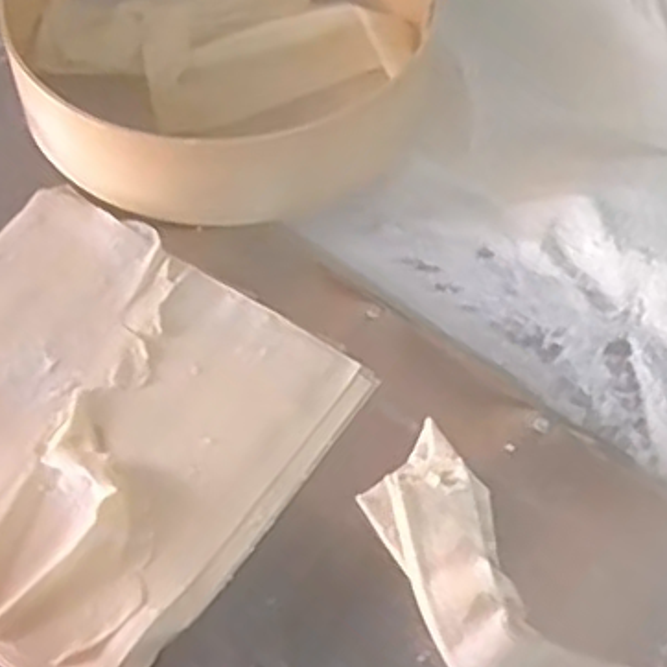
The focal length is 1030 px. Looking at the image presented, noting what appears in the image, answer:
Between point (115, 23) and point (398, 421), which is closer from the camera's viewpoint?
point (398, 421)

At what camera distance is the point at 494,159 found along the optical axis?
2.398ft

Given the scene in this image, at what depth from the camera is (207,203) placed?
0.672m

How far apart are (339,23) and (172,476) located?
365 millimetres

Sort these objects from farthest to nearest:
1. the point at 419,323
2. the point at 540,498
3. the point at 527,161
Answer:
the point at 527,161 > the point at 419,323 > the point at 540,498

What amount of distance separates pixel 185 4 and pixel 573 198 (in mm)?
324

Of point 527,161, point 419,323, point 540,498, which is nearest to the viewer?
point 540,498

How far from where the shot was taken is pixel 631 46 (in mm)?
750

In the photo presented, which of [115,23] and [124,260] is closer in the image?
[124,260]

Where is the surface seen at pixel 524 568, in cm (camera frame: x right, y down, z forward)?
(10.2, 12.6, 55.6)

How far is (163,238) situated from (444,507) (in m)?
0.256

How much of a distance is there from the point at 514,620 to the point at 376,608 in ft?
0.231

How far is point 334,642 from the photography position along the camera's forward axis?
52.9 cm

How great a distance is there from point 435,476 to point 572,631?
0.107 metres

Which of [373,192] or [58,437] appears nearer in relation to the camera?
[58,437]

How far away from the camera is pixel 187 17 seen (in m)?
0.774

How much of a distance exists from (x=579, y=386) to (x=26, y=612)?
1.147 feet

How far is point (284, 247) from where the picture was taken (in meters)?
0.683

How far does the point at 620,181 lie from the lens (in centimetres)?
71.5

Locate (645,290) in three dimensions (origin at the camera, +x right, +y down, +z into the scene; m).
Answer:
(0.199, -0.027, 0.673)

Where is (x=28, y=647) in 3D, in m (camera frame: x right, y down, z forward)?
(-0.157, 0.162, 0.519)

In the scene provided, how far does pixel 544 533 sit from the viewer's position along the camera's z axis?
0.568m

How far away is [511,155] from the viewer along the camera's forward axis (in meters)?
0.732
